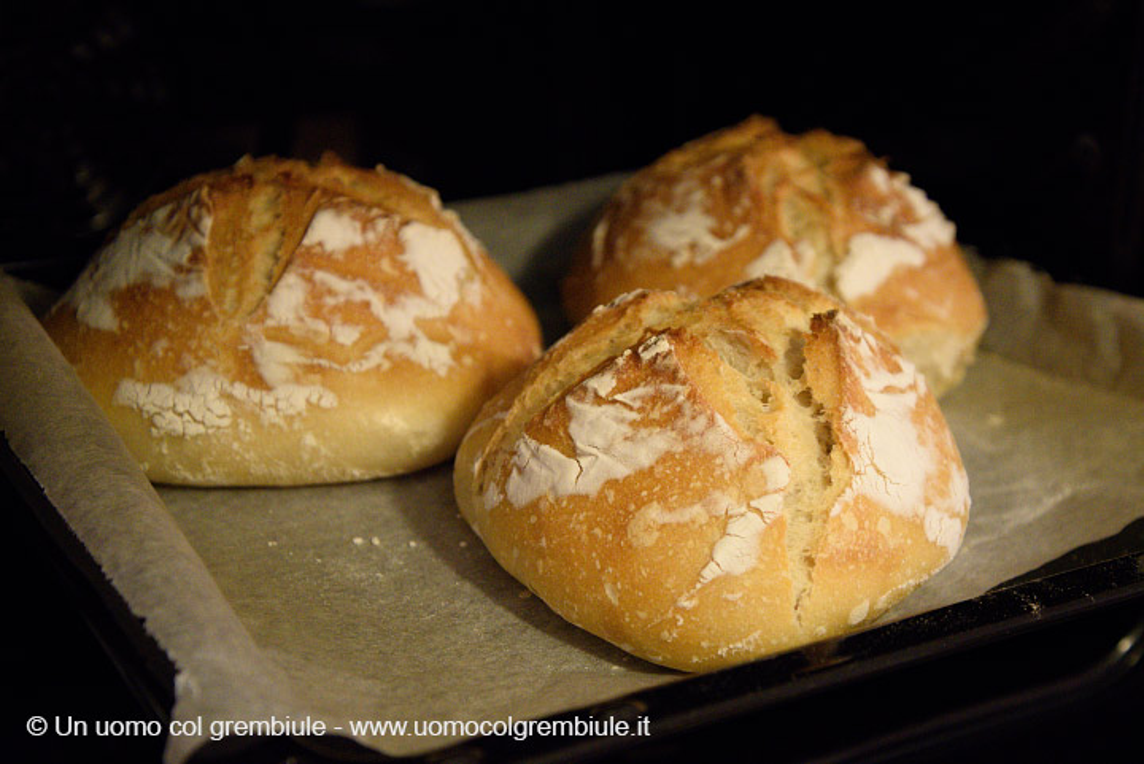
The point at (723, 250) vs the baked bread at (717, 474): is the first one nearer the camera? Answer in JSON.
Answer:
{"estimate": false}
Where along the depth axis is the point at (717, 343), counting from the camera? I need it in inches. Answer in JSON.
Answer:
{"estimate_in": 19.6}
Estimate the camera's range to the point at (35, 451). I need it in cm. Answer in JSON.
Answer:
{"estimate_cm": 47.2}
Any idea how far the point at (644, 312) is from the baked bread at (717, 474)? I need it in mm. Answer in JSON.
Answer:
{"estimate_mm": 74}
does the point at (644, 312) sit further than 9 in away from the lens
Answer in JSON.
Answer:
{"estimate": true}
